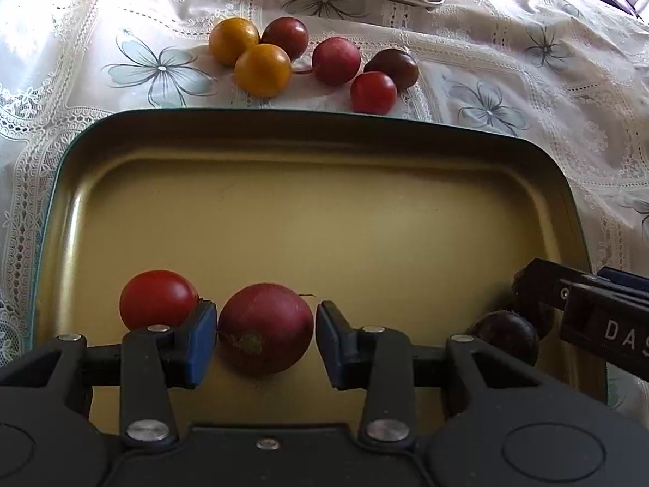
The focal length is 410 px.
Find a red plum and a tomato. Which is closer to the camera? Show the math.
Red plum: at (265, 328), depth ≈ 14.2 cm
Tomato: at (156, 299), depth ≈ 16.7 cm
Compare the depths: 14.2 < 16.7
Closer: red plum
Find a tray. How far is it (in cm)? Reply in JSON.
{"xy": [320, 138], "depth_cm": 23.1}
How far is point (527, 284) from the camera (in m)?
0.19
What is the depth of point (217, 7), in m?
0.33
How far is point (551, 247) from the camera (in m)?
0.23
